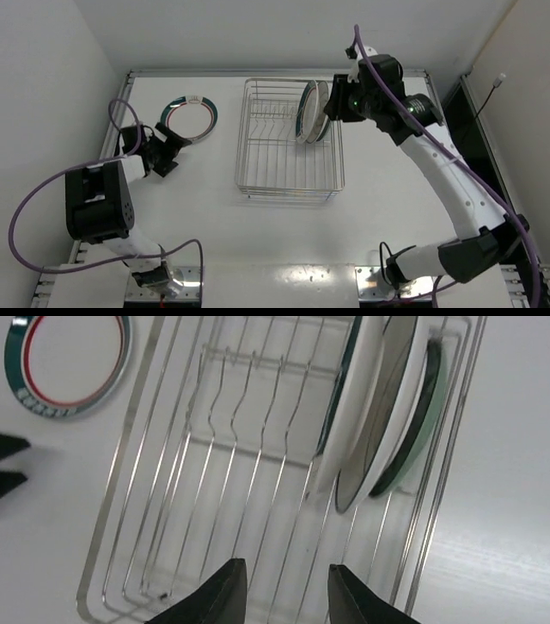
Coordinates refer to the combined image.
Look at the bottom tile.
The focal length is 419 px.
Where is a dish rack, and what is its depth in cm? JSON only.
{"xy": [105, 520], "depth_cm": 52.9}
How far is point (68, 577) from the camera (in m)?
0.537
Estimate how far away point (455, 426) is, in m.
0.442
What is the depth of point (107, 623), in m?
0.514
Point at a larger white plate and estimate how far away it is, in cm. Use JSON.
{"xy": [389, 401], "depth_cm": 27.8}
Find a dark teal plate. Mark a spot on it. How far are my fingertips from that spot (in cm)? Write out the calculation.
Where the fingertips would meet: at (284, 572), depth ≈ 14.9 cm
Dark teal plate: at (424, 411), depth ≈ 30.7 cm
Ahead = object depth - fingertip depth = 30.7 - 14.9 = 15.8 cm
Right of the fingertips ≈ 10.1 cm
Down from the fingertips ≈ -9.5 cm
Straight-line distance = √(ahead² + right² + down²) = √(15.8² + 10.1² + (-9.5)²) = 21.0 cm
